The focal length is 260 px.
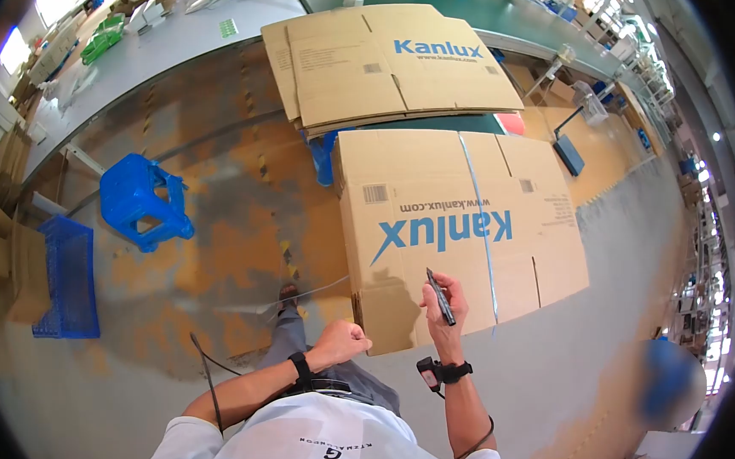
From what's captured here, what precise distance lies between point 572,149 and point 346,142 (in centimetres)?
288.9

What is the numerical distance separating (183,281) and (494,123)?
1.706 metres

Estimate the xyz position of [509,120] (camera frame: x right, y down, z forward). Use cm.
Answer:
(87.4, -67.0, 133.9)

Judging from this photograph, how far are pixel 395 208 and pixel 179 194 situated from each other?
4.123 feet

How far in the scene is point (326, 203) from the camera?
136.8cm

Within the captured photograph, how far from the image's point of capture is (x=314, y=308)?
131.1cm

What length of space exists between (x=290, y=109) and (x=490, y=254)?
25.38 inches

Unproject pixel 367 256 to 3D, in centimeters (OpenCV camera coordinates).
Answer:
(-0.1, 5.7, 54.3)

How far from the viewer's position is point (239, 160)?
1469mm

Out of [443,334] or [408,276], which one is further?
[408,276]

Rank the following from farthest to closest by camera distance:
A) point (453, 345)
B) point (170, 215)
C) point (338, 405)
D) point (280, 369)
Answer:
point (170, 215) → point (453, 345) → point (280, 369) → point (338, 405)

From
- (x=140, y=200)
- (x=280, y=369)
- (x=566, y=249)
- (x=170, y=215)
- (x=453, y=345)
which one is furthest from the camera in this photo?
(x=170, y=215)

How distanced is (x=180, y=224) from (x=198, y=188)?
334 mm

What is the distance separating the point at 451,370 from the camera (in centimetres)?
38.8

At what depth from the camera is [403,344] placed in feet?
1.663

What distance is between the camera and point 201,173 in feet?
4.602

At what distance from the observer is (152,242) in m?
1.071

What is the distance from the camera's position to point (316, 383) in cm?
39.2

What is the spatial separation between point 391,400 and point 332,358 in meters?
0.184

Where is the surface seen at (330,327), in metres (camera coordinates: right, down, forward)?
(-0.068, 0.181, 0.455)

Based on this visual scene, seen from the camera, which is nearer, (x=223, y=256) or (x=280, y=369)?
(x=280, y=369)

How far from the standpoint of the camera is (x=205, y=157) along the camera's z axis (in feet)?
4.728
